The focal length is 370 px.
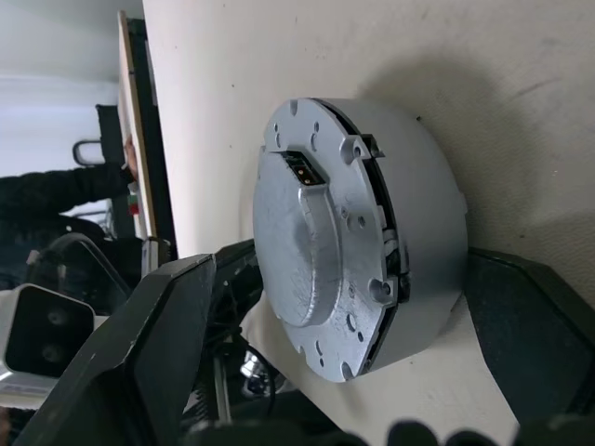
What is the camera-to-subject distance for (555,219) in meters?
0.083

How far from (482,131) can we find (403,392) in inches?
3.68

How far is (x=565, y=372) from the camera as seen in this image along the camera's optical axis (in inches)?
2.52

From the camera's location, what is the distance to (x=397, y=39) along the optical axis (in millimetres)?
113

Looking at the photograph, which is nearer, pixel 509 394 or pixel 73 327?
pixel 509 394

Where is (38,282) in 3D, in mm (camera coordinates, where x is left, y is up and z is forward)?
(120, -27, 168)

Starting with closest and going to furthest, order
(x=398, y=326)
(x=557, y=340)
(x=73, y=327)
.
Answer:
1. (x=557, y=340)
2. (x=398, y=326)
3. (x=73, y=327)

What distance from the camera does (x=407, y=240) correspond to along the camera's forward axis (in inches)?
3.18

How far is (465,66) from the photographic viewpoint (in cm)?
9.3

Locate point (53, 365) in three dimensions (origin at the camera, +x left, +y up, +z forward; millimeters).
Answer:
(102, -59, 151)

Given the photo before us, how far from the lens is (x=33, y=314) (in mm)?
154

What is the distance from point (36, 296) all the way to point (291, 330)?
116 mm

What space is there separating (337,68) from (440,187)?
0.077 m

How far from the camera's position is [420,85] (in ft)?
0.353

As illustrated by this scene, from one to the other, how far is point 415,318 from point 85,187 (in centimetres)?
114.6

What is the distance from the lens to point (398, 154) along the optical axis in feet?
0.283

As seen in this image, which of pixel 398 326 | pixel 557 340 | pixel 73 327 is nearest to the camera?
pixel 557 340

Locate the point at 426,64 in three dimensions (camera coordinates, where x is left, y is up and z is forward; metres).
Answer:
(-0.038, 0.047, 0.105)

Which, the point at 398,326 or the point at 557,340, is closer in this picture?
the point at 557,340

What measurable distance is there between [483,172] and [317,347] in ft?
0.233

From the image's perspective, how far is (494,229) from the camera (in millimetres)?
94

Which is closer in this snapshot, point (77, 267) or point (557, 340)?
point (557, 340)
